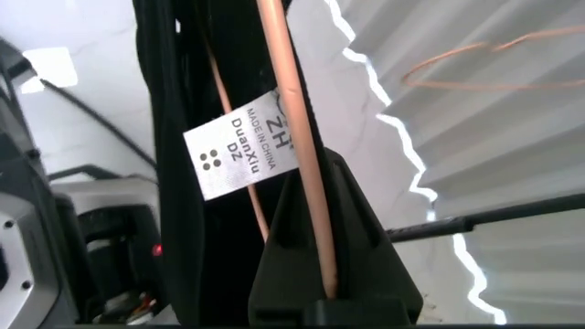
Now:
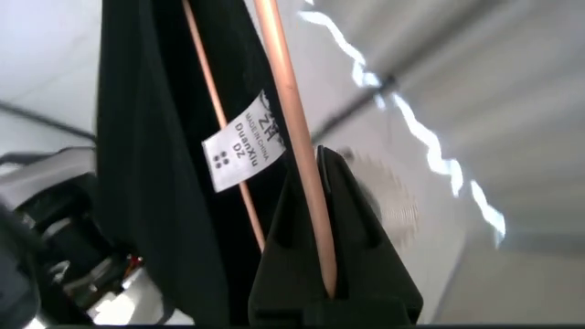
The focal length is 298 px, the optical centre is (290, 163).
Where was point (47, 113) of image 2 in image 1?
[132, 136]
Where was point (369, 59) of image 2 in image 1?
[434, 173]
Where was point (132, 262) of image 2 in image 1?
[143, 303]
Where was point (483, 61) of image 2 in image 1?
[561, 216]
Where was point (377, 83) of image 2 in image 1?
[435, 198]
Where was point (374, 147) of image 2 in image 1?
[417, 262]
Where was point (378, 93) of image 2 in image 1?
[434, 208]
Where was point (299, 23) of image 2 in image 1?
[374, 120]
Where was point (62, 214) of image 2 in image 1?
[107, 234]
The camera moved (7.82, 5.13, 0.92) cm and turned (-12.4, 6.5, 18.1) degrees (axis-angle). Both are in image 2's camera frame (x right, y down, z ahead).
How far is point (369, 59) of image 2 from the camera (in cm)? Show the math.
In image 1: (434, 173)
Lens distortion: small
Corrected for the turn = (434, 173) rotated by (12.4, -6.5, -18.1) degrees = (385, 70)
Parallax in x = 385 − 369 = 16 px
Pixels from centre = 385 − 290 = 95 px
Depth = (focal length × move right − pixels from centre × move ahead) / parallax = (298 × 7.82 − 95 × 0.92) / 16 = (2330.36 − 87.4) / 16 = 2242.96 / 16 = 140.2 cm
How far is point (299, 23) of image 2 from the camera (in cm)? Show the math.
In image 1: (374, 120)
Lens distortion: small
Corrected for the turn = (374, 120) rotated by (12.4, -6.5, -18.1) degrees = (315, 33)
Parallax in x = 315 − 299 = 16 px
Pixels from centre = 315 − 290 = 25 px
Depth = (focal length × move right − pixels from centre × move ahead) / parallax = (298 × 7.82 − 25 × 0.92) / 16 = (2330.36 − 23) / 16 = 2307.36 / 16 = 144.2 cm
